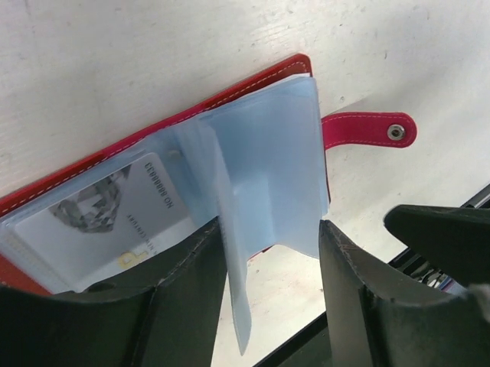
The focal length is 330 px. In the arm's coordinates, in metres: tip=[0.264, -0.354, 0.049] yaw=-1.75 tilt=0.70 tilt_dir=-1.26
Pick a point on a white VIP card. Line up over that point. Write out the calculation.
White VIP card: at (120, 221)
Where the gripper would land: (242, 196)
Offset right in the image ~ -0.056 m
Offset up in the image ~ 0.010 m, ignoring height (the point only appears below the landing spot because of the viewpoint)
Image right, in the arm's axes = (cos(yaw), sin(yaw)) = (cos(-1.75), sin(-1.75)) = (-0.178, -0.984)
Image up, in the arm's axes = (-sin(yaw), cos(yaw)) = (0.984, -0.178)
Move = offset right * image right + offset up * image up = -0.056 * (-0.178, -0.984) + 0.010 * (0.984, -0.178) = (0.020, 0.053) m
New position = tip + move = (0.264, -0.354) + (0.020, 0.053) = (0.284, -0.301) m
Distance to move = sqrt(0.020**2 + 0.053**2) = 0.057 m
Lined up to begin with (within 0.02 m)? 0.057 >= 0.02, so no
